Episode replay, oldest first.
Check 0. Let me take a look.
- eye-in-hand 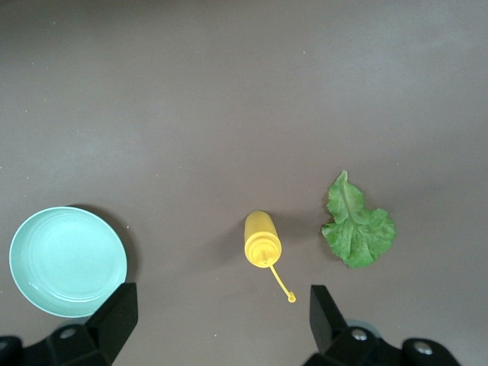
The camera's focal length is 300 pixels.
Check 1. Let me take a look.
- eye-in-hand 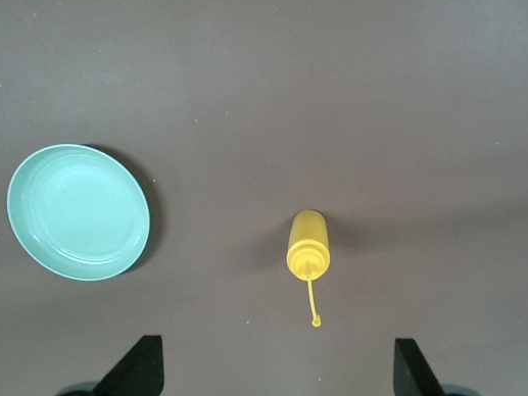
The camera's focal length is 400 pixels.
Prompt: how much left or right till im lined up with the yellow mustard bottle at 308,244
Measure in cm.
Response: 1.4 centimeters right

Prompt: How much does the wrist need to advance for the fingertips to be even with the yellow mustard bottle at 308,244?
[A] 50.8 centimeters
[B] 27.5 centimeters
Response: B

